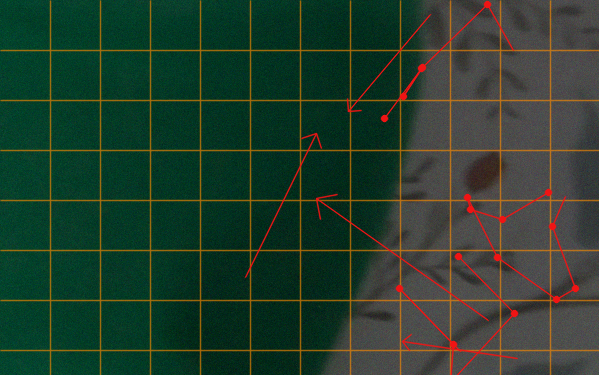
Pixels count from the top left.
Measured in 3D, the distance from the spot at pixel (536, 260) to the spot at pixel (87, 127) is 10.7 centimeters.
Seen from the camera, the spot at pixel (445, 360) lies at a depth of 13.3 centimeters.
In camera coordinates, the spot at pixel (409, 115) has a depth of 12.6 centimeters.
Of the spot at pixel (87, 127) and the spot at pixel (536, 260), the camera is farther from the spot at pixel (536, 260).
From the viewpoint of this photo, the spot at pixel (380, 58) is 12.3 centimeters away.
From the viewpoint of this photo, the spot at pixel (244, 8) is 11.3 centimeters away.
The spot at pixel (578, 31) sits 13.0 centimeters from the camera.
